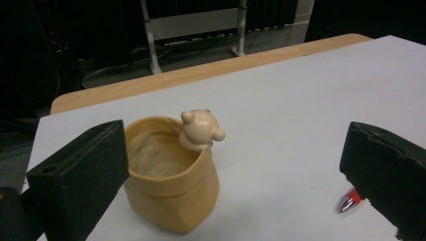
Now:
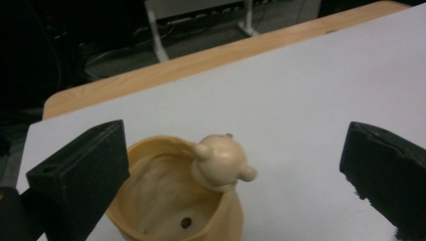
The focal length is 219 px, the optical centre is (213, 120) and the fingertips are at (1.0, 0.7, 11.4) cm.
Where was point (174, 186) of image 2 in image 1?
[165, 165]
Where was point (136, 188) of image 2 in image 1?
[134, 158]
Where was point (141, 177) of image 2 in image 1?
[139, 150]
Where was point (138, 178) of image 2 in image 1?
[137, 150]
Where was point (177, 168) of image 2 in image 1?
[169, 147]
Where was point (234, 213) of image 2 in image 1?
[210, 177]
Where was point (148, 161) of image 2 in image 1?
[145, 136]
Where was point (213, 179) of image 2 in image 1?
[194, 138]
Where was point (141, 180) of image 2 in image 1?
[139, 152]
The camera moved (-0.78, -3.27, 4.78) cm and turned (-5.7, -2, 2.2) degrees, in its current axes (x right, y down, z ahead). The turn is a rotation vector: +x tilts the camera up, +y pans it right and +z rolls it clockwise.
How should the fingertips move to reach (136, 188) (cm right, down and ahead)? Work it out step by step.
Same point in image 1: (134, 158)
Lens distortion: small
With the camera's turn undone = (134, 158) rotated by (5.7, 2, -2.2) degrees = (145, 138)
Disparity in y = 138 - 188 = -50 px
Pixels from centre = 138 - 120 = 18 px
Depth = (focal length * move down - pixels from centre * move ahead) / disparity = (219 * (-3.27) - 18 * 4.78) / (-50) = (-716.13 - 86.04) / (-50) = -802.17 / (-50) = 16.0 cm
Right of the camera = (x - centre x) * depth / focal length = (136 - 213) * 16.0 / 219 = -5.6 cm
Down from the camera = (y - centre y) * depth / focal length = (188 - 120) * 16.0 / 219 = 5.0 cm
From the fingertips = (right, down, depth) - fingertips = (-5.6, 5.0, 16.0) - (1.0, 0.7, 11.4) = (-6.6, 4.3, 4.6) cm
Would closing now pinch that exact spot? no
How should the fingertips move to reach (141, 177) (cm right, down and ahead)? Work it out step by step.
Same point in image 1: (139, 150)
Lens distortion: small
With the camera's turn undone = (139, 150) rotated by (5.7, 2, -2.2) degrees = (149, 130)
Disparity in y = 130 - 177 = -47 px
Pixels from centre = 130 - 120 = 10 px
Depth = (focal length * move down - pixels from centre * move ahead) / disparity = (219 * (-3.27) - 10 * 4.78) / (-47) = (-716.13 - 47.8) / (-47) = -763.93 / (-47) = 16.3 cm
Right of the camera = (x - centre x) * depth / focal length = (141 - 213) * 16.3 / 219 = -5.4 cm
Down from the camera = (y - centre y) * depth / focal length = (177 - 120) * 16.3 / 219 = 4.2 cm
From the fingertips = (right, down, depth) - fingertips = (-5.4, 4.2, 16.3) - (1.0, 0.7, 11.4) = (-6.4, 3.5, 4.9) cm
Would closing now pinch that exact spot? no
